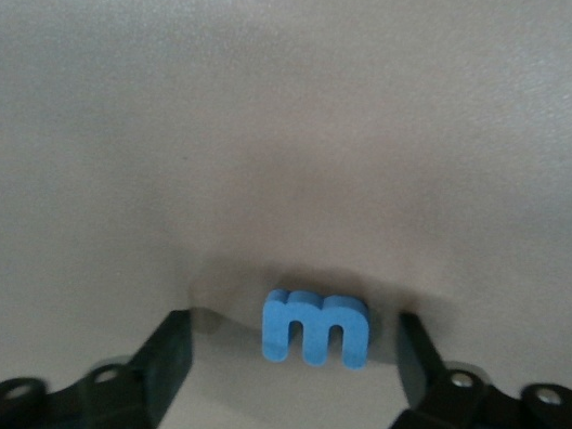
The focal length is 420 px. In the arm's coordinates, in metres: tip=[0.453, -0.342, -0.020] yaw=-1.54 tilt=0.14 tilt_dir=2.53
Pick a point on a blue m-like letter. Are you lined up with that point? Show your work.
Blue m-like letter: at (320, 313)
Spot straight below the gripper: (293, 342)
Gap right in the image: about 0.013 m
Gap up in the image: about 0.025 m
Image right, in the arm's axes = (cos(yaw), sin(yaw)) = (cos(-1.54), sin(-1.54)) = (0.031, -1.000)
Image up, in the arm's axes = (-sin(yaw), cos(yaw)) = (1.000, 0.031)
Move = gap right * image right + gap up * image up = 0.013 * (0.031, -1.000) + 0.025 * (1.000, 0.031) = (0.025, -0.012) m
Target = tip + move = (0.453, -0.342) + (0.025, -0.012) = (0.478, -0.354) m
Length of the move = sqrt(0.025^2 + (-0.012)^2) = 0.028 m
Lined up (within 0.02 m)? 0.028 >= 0.02, so no
